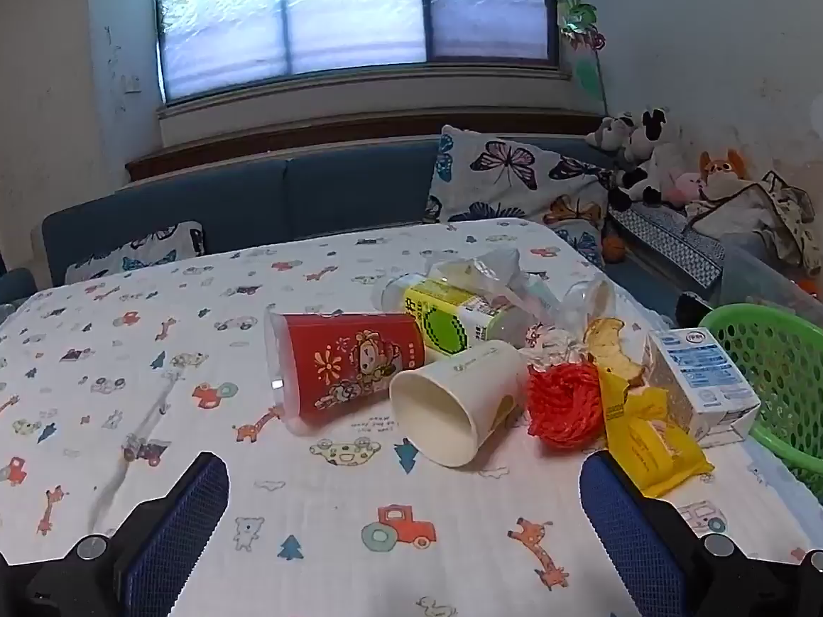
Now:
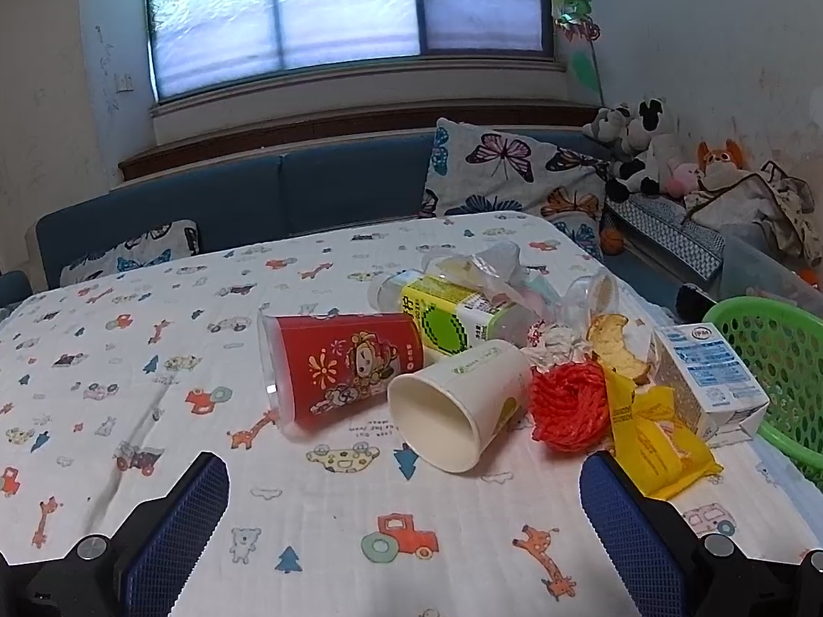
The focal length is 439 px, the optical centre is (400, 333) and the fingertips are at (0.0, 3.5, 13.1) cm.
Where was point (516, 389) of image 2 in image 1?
[513, 387]
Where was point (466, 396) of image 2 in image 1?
[466, 393]
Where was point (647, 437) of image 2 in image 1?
[639, 435]
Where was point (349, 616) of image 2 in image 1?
[348, 603]
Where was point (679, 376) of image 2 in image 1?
[672, 378]
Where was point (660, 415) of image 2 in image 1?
[652, 414]
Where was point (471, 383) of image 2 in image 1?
[470, 381]
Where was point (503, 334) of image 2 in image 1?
[501, 335]
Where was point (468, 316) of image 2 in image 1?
[468, 317]
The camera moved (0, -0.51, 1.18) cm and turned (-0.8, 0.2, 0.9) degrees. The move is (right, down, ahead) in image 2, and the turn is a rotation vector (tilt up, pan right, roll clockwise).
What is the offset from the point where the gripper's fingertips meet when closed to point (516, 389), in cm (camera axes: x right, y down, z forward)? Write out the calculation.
In image 1: (513, 387)
Lens distortion: small
With the camera's turn undone = (513, 387) rotated by (0.8, -0.2, -0.9) degrees = (512, 379)
Parallax in y = 379 - 389 = -10 px
Pixels from centre = 379 - 333 = 46 px
Depth = (focal length * move down - pixels from centre * move ahead) / parallax = (439 * (-0.51) - 46 * 1.18) / (-10) = (-223.89 - 54.28) / (-10) = -278.17 / (-10) = 27.8 cm
Right of the camera: about 7.6 cm
Down from the camera: about 3.7 cm
Offset = (right, down, depth) - fingertips = (7.6, 3.7, 27.8) - (0.0, 3.5, 13.1) = (7.6, 0.2, 14.7) cm
Between the fingers? no
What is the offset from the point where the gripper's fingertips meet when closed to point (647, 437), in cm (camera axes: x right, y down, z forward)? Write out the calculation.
In image 1: (639, 435)
Lens distortion: too large to triangulate
Depth: about 24.2 cm
Right of the camera: about 15.7 cm
Down from the camera: about 6.6 cm
Offset = (right, down, depth) - fingertips = (15.7, 6.6, 24.2) - (0.0, 3.5, 13.1) = (15.7, 3.1, 11.1) cm
Between the fingers? no
